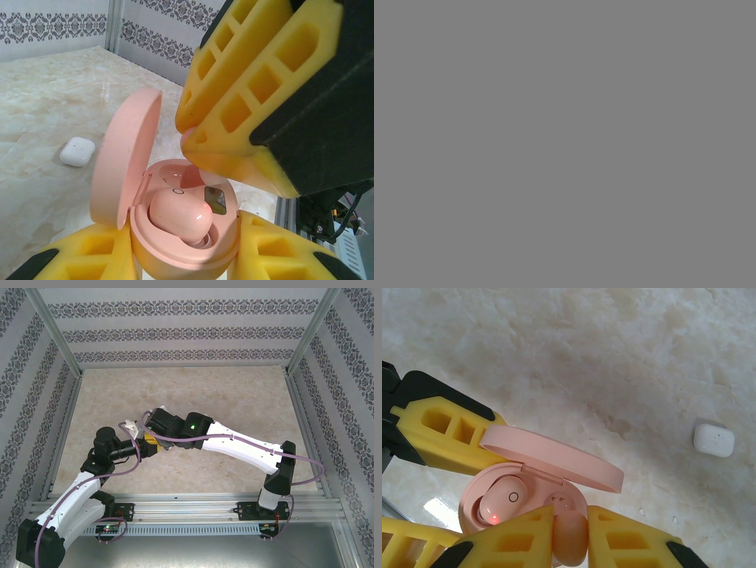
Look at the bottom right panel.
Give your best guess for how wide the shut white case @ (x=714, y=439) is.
I'd say 0.059 metres.

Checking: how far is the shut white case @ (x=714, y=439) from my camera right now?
The depth is 0.339 metres.

